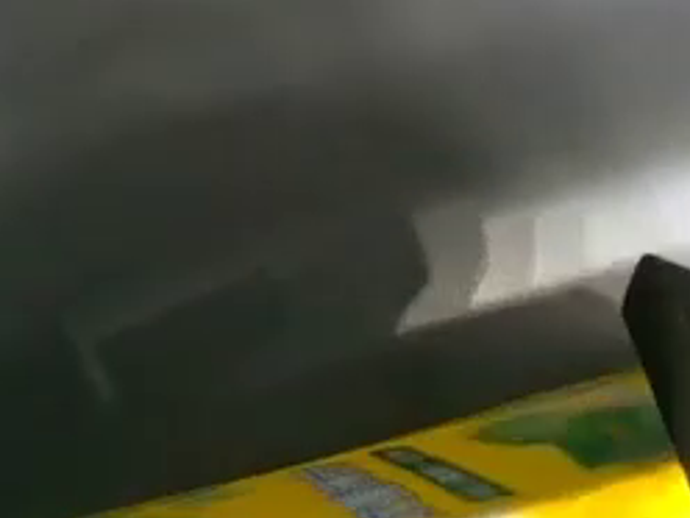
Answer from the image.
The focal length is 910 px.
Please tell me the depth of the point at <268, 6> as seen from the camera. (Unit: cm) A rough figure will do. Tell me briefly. It's about 15 cm away.
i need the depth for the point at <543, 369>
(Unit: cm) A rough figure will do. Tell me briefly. 16 cm from the camera.
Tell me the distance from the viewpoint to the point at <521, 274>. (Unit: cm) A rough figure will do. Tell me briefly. The point at <521, 274> sits about 16 cm away.
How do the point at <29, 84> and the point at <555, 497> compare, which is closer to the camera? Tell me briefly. That would be the point at <555, 497>.
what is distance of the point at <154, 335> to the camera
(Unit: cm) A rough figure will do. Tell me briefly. Close to 14 cm.
